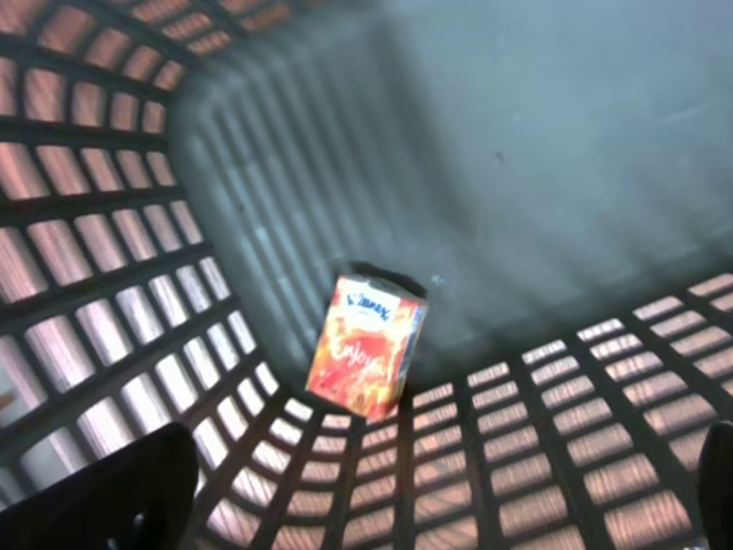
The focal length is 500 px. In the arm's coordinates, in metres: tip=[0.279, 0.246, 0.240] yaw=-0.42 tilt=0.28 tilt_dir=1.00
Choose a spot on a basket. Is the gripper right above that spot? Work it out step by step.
Basket: pixel (116, 323)
Spot straight below the gripper: (422, 265)
Error right in the image ≈ -0.131 m
Error up in the image ≈ -0.008 m
Image right, in the arm's axes = (cos(yaw), sin(yaw)) = (cos(-0.42), sin(-0.42)) = (0.913, -0.408)
Image up, in the arm's axes = (-sin(yaw), cos(yaw)) = (0.408, 0.913)
Move = error right × image right + error up × image up = -0.131 × (0.913, -0.408) + (-0.008) × (0.408, 0.913) = (-0.123, 0.046) m
New position = tip + move = (0.279, 0.246) + (-0.123, 0.046) = (0.156, 0.292) m
Length of the move = √((-0.123)² + 0.046²) = 0.131 m
Lined up (within 0.02 m)? 0.131 ≥ 0.02, so no
